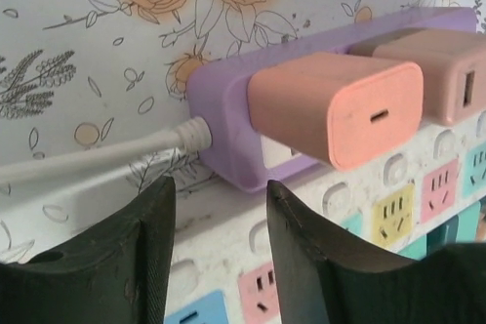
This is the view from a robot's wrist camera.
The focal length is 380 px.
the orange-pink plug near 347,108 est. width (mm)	58
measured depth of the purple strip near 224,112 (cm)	13.8
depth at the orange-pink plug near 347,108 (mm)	109
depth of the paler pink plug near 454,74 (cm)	12.4
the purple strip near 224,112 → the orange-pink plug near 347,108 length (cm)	4.5
